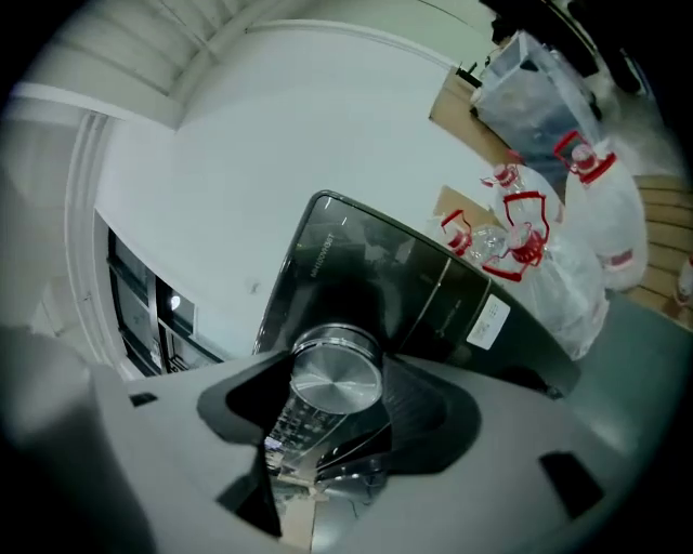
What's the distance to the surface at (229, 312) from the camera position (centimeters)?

100.4 cm

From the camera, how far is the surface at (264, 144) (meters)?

0.714 m

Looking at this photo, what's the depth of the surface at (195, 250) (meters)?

0.898 m

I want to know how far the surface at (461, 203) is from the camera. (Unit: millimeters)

597 mm

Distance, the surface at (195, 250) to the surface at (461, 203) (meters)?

1.567 m

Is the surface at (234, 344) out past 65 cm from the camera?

yes

